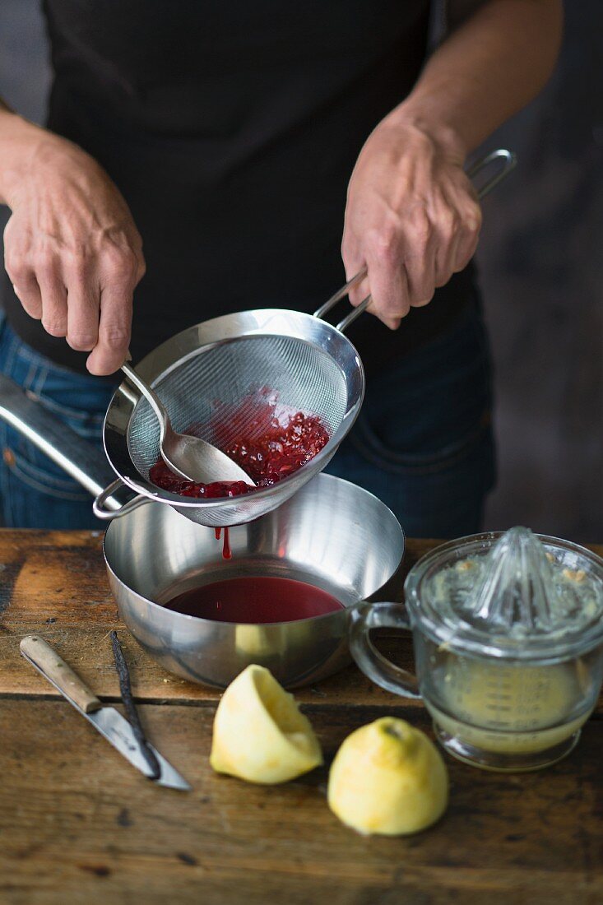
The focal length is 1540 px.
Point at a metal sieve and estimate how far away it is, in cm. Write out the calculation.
Location: (234, 392)
Endpoints: (93, 508), (513, 164)
Span in the image = √((513 − 93)² + (508 − 164)²) = 543 px
True span ≈ 36.6 cm
Depth = focal length × true span / span in the image = 1540 × 36.6 / 543 = 103.8 cm
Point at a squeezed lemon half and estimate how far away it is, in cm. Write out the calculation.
Location: (387, 779)
Endpoints: (330, 772), (447, 786)
Span in the image = √((447 − 330)² + (786 − 772)²) = 118 px
True span ≈ 6.3 cm
Depth = focal length × true span / span in the image = 1540 × 6.3 / 118 = 82.2 cm
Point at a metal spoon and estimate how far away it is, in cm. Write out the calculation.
Location: (187, 445)
Endpoints: (122, 365), (252, 486)
Span in the image = √((252 − 122)² + (486 − 365)²) = 178 px
True span ≈ 11.8 cm
Depth = focal length × true span / span in the image = 1540 × 11.8 / 178 = 102.1 cm
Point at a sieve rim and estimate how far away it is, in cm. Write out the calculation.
Location: (218, 337)
Endpoints: (104, 448), (349, 340)
Span in the image = √((349 − 104)² + (448 − 340)²) = 268 px
True span ≈ 17.7 cm
Depth = focal length × true span / span in the image = 1540 × 17.7 / 268 = 101.7 cm
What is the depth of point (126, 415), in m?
1.010
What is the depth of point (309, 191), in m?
1.155
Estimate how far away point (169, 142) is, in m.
1.133
